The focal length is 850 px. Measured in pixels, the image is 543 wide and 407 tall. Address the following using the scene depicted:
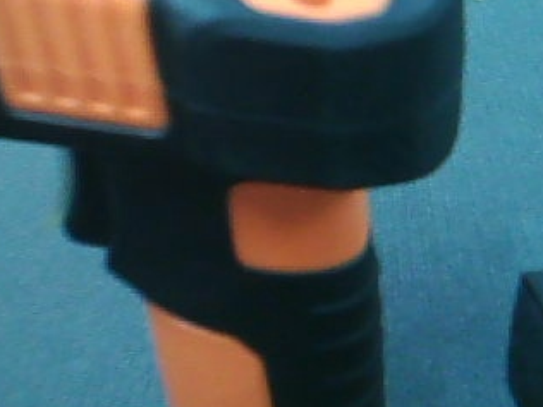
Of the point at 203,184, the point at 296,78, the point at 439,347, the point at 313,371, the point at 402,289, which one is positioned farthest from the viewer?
the point at 402,289

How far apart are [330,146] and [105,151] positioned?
32mm

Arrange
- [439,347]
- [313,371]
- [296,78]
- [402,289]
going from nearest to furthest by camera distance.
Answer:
[296,78] → [313,371] → [439,347] → [402,289]

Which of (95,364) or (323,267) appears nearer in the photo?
(323,267)

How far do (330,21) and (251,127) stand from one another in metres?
0.018

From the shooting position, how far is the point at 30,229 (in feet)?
1.116

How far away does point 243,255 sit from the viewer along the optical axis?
14.7 cm

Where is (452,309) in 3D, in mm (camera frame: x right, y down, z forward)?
(57, 33, 282)

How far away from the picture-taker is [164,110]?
0.114 m

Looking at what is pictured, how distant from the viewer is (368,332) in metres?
0.167

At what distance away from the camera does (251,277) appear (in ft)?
0.489

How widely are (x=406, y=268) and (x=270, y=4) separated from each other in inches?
8.04

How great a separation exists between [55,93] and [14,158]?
28.6cm

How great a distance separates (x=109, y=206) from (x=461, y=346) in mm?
154

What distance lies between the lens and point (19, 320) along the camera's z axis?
29.8 cm

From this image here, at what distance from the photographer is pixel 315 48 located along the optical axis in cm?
10.6

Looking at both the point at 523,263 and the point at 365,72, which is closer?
the point at 365,72

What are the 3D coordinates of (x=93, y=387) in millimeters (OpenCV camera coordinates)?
(-55, 57, 270)

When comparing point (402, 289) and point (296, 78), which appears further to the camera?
point (402, 289)

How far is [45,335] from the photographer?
0.290 m

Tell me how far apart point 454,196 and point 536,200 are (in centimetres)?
2.9

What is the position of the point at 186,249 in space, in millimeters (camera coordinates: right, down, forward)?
(-15, 8, 148)

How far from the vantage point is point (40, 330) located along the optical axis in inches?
11.54
